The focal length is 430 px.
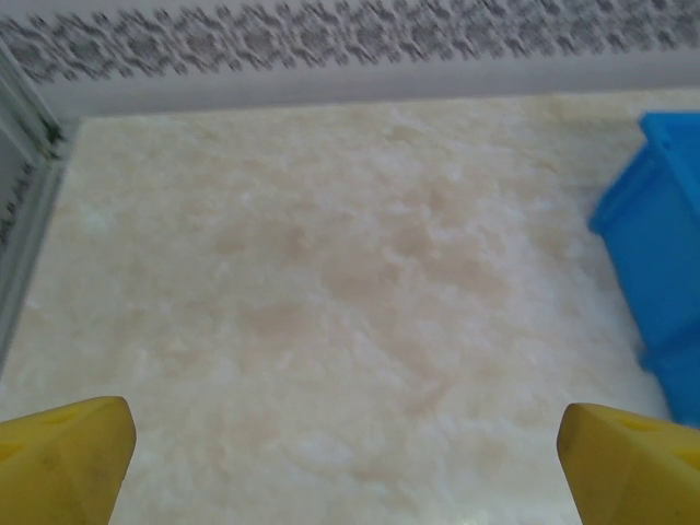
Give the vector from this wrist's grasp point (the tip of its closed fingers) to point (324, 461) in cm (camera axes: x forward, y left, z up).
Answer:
(21.9, 1.4, -10.8)

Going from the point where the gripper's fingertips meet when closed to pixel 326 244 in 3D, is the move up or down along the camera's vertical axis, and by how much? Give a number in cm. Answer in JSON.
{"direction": "up", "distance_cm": 5.5}

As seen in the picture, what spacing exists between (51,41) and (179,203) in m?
0.215

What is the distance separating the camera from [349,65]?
487mm

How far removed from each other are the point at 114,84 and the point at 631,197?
535 mm

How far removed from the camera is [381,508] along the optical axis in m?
0.297

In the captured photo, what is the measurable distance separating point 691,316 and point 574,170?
0.213 m

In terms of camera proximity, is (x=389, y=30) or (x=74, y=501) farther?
(x=389, y=30)

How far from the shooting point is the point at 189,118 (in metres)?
0.493

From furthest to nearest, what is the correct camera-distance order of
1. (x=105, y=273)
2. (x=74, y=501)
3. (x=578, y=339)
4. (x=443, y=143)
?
(x=443, y=143)
(x=105, y=273)
(x=578, y=339)
(x=74, y=501)

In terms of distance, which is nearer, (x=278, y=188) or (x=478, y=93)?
(x=278, y=188)

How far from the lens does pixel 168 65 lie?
1.533ft

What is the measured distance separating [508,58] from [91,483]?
1.829 feet

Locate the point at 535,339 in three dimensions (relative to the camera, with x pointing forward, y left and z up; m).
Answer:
(0.360, -0.162, -0.062)

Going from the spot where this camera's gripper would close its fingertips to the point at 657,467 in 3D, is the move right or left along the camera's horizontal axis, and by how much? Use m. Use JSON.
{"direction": "right", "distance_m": 0.049}

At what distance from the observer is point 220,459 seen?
312 mm

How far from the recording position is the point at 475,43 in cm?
47.8

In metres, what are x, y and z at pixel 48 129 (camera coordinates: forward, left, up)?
(0.503, 0.348, 0.162)

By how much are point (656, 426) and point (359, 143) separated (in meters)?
0.429

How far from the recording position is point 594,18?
46.6 cm

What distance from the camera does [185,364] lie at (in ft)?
1.143

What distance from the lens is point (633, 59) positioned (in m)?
0.510

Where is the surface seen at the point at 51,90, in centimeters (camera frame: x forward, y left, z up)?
(47.8, 32.7, 19.8)

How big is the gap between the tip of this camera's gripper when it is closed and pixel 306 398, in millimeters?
253

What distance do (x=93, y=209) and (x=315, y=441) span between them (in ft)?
1.035

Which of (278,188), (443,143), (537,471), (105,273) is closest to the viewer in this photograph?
(537,471)

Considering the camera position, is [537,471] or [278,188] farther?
[278,188]
